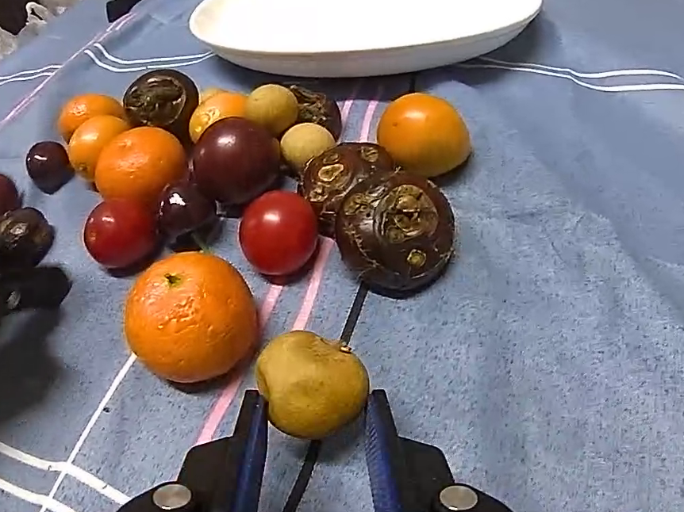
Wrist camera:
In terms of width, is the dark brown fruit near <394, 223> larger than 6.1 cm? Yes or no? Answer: no
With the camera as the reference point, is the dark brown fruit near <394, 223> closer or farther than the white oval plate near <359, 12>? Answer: closer
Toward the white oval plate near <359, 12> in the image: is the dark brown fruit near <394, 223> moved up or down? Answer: up
